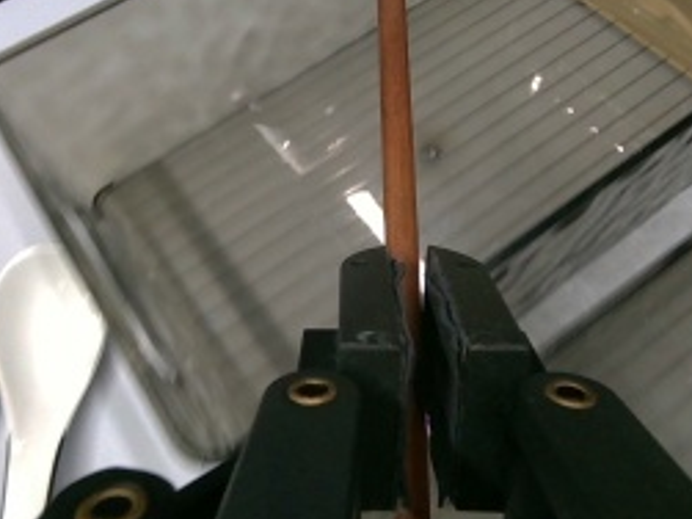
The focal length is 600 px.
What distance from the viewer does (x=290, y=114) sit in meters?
0.268

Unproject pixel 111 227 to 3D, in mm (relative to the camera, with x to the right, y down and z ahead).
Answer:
(-97, -13, 248)

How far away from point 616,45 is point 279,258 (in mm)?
179

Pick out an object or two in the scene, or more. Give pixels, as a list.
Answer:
- clear bin (219, 180)

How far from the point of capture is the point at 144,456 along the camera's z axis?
20.7cm

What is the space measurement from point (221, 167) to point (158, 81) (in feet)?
0.142

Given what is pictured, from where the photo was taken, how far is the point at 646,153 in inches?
6.09

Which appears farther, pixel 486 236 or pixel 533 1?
pixel 533 1

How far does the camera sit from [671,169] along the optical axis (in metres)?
0.187

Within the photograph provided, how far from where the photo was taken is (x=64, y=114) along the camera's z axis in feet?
0.728

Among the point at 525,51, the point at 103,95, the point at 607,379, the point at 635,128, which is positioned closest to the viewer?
the point at 607,379

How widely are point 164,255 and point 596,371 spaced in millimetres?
168

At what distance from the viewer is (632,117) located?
0.250 meters

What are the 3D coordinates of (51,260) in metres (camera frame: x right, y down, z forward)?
(-0.109, 0.000, 0.221)

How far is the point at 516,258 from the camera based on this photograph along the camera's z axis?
14.9 cm

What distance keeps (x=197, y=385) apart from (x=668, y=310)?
6.57 inches

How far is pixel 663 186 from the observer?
0.198 m

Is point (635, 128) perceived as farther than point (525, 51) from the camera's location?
No
